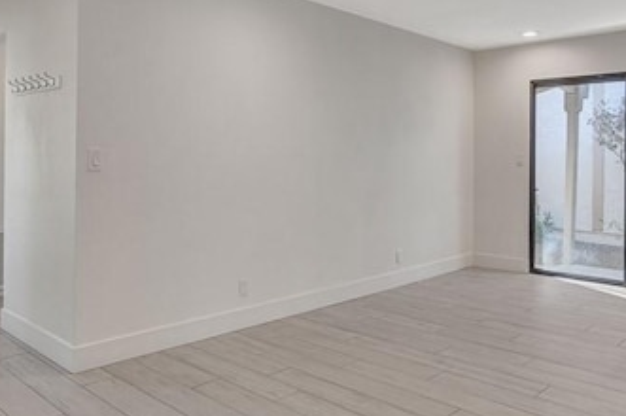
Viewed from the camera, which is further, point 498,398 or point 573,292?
point 573,292

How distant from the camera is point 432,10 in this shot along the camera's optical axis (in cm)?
530

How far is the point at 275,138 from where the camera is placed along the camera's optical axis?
4.70 meters

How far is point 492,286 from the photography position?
250 inches

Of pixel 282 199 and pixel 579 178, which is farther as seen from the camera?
pixel 579 178

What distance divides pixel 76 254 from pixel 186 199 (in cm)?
88

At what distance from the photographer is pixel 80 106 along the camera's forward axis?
3.38 metres

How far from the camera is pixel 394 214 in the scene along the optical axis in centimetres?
612

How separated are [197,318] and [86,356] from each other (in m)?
0.87

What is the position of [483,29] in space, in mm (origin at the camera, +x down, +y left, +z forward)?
(-1936, -1812, 6113)

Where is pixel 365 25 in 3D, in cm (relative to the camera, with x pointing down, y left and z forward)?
(-183, -52, 559)

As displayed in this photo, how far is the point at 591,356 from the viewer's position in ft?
13.8

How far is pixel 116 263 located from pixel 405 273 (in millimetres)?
3497

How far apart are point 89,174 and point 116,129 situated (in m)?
0.35

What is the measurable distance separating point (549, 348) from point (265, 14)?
3.31 m

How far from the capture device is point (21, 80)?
390 centimetres

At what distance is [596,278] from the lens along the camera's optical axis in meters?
6.70

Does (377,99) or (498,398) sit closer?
(498,398)

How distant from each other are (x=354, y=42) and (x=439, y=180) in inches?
85.9

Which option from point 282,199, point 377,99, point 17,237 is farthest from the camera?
point 377,99

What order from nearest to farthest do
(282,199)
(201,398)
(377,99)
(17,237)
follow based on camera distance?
1. (201,398)
2. (17,237)
3. (282,199)
4. (377,99)

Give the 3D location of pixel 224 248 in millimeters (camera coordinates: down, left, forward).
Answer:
(299, 691, 4354)

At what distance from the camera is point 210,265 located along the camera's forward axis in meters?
4.27
